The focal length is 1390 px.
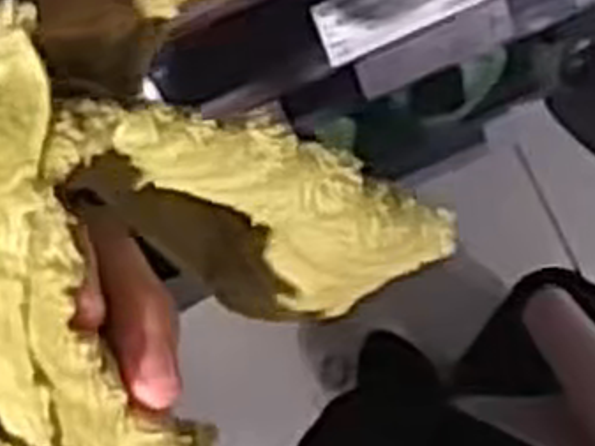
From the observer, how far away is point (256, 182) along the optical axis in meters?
0.268

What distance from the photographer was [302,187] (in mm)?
279

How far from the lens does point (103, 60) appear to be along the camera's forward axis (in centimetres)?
31.5

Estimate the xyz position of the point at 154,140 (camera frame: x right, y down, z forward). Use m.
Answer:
(-0.024, -0.014, 0.237)

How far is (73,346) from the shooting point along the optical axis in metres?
0.230

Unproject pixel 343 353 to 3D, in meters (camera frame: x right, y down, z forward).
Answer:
(0.042, 0.124, 1.333)

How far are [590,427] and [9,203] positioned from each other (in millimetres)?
395

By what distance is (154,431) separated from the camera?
9.93 inches

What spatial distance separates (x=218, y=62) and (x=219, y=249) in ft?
0.799

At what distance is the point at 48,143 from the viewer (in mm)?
214

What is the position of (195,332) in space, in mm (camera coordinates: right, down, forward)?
(-96, 103, 1305)

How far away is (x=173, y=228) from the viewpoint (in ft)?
1.170

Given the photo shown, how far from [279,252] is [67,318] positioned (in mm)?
111

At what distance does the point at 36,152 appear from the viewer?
8.38 inches

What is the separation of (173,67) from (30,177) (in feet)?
1.221

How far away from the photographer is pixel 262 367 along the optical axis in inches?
51.85
